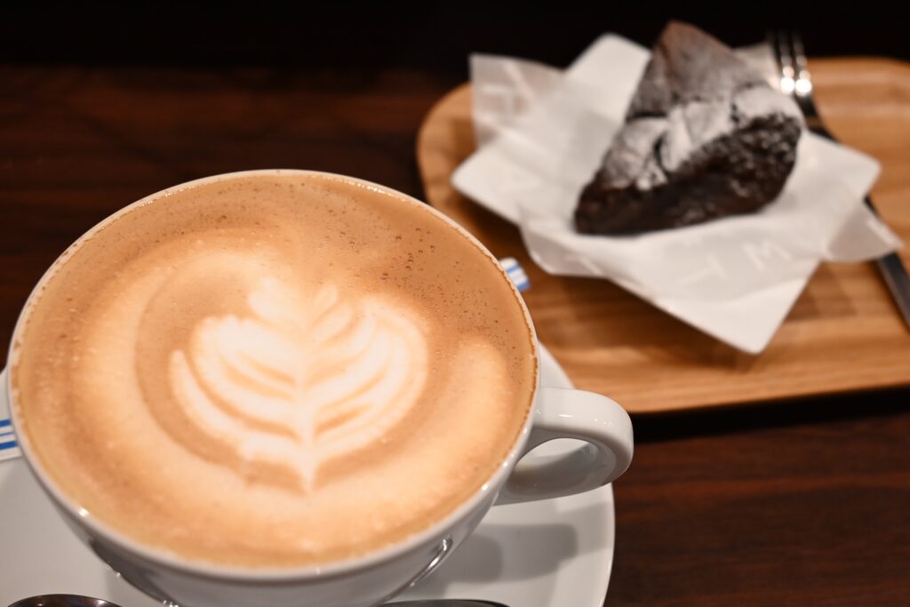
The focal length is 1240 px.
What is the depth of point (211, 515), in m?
0.242
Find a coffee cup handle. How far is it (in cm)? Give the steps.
Pixel: (578, 460)
Endpoints: (498, 504), (618, 406)
Apparent size = sqrt((618 - 498)**2 + (504 - 406)**2) = 155 px
True size ~ 3.4 cm
Depth = focal length * true size / apparent size = 1240 * 3.4 / 155 = 27.2 cm
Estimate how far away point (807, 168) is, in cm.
48.1
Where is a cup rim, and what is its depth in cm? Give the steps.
Pixel: (269, 572)
Endpoints: (18, 438), (535, 397)
Apparent size = sqrt((535 - 18)**2 + (438 - 397)**2) = 519 px
True size ~ 10.0 cm
Depth = focal length * true size / apparent size = 1240 * 10.0 / 519 = 23.9 cm
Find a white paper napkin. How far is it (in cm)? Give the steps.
Pixel: (678, 261)
Endpoints: (474, 119), (882, 254)
Apparent size = sqrt((882 - 474)**2 + (254 - 119)**2) = 430 px
True size ~ 15.7 cm
Depth = focal length * true size / apparent size = 1240 * 15.7 / 430 = 45.3 cm
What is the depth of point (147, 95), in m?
0.476
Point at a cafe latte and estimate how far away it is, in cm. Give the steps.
Pixel: (273, 371)
Endpoints: (11, 379), (535, 361)
Apparent size = sqrt((535 - 11)**2 + (379 - 361)**2) = 524 px
True size ~ 11.3 cm
Depth = focal length * true size / apparent size = 1240 * 11.3 / 524 = 26.7 cm
